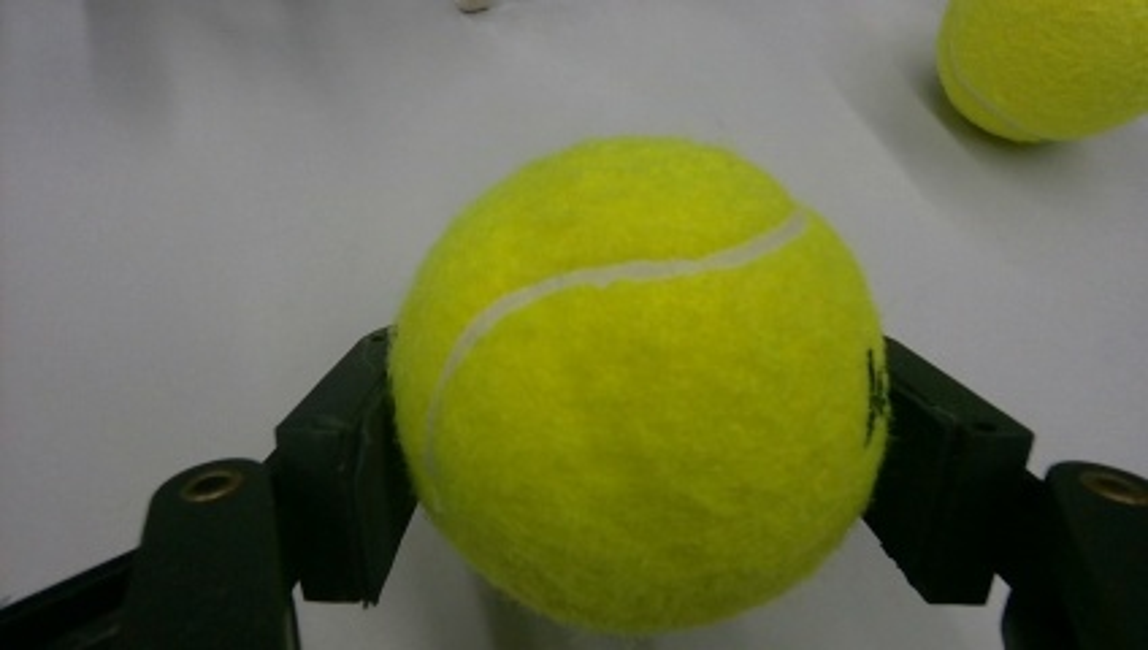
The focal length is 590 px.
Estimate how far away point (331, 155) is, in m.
0.168
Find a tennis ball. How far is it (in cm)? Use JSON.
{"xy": [640, 380], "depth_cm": 5.8}
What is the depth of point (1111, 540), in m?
0.055
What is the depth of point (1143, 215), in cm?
18.5
